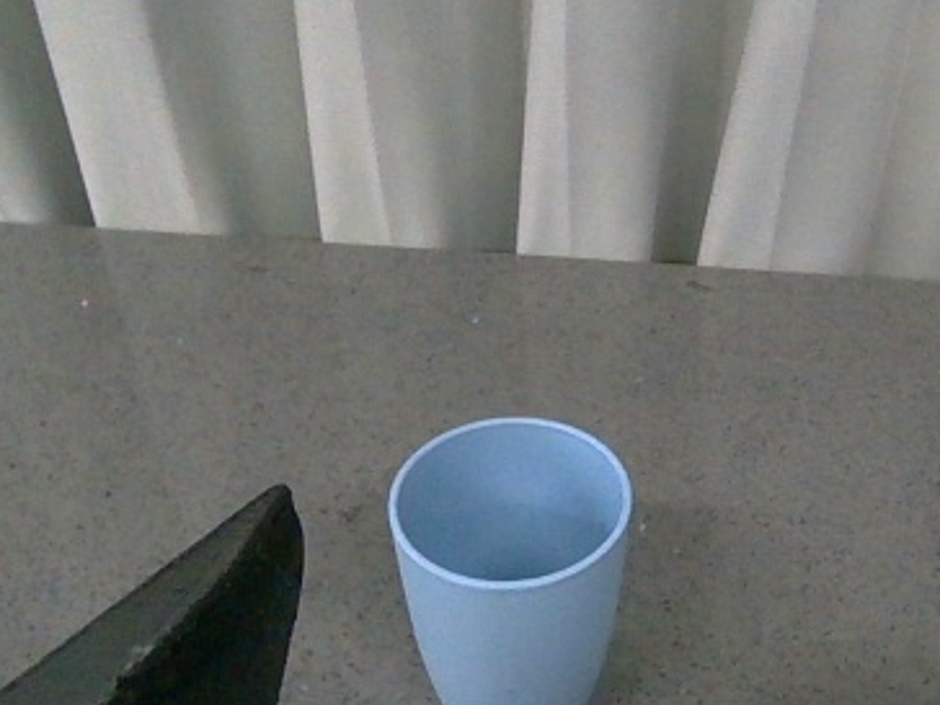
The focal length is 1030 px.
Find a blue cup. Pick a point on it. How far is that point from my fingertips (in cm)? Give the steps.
Where the fingertips would meet: at (716, 527), depth ≈ 10.2 cm
Blue cup: at (510, 512), depth ≈ 38.6 cm
Ahead = object depth − fingertip depth = 38.6 − 10.2 = 28.4 cm
Right of the fingertips ≈ -5.2 cm
Down from the fingertips ≈ 5.4 cm
Distance = √(ahead² + right² + down²) = √(28.4² + (-5.2)² + 5.4²) = 29.4 cm
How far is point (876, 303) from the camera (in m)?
0.646
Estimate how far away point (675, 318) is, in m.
0.624
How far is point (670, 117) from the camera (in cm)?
63.6
